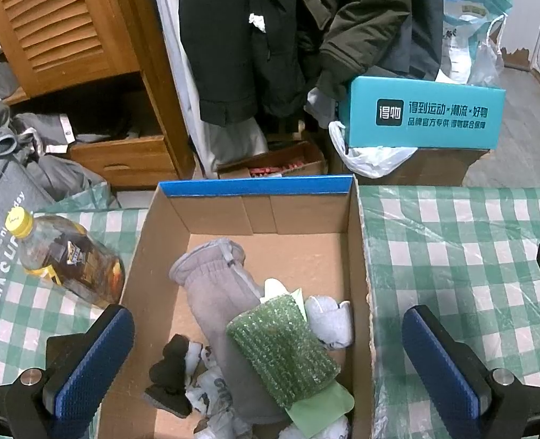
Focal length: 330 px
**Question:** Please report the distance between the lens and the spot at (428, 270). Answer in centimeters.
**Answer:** 39.2 cm

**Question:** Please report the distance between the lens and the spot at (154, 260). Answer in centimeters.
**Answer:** 35.6 cm

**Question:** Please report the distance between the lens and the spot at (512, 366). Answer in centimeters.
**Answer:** 30.2 cm

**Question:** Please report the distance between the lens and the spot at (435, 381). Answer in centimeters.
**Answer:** 8.1 cm

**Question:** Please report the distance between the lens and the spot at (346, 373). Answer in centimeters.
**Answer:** 32.1 cm

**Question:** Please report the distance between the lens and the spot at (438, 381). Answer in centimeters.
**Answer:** 7.9 cm

